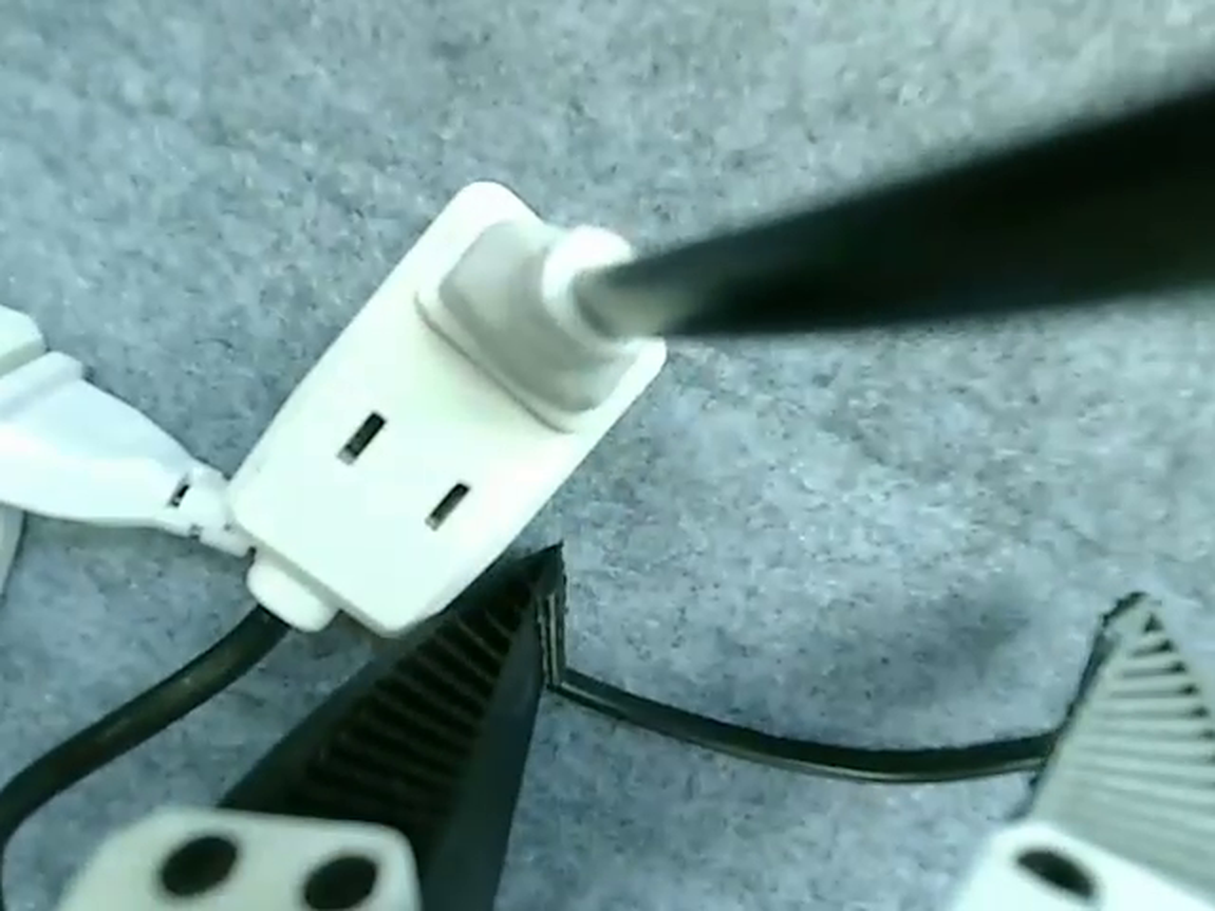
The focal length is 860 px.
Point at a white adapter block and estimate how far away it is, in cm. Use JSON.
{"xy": [403, 469], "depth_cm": 9.2}
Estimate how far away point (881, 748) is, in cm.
13.1
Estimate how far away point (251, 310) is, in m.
0.111
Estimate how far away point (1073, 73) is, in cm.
9.8
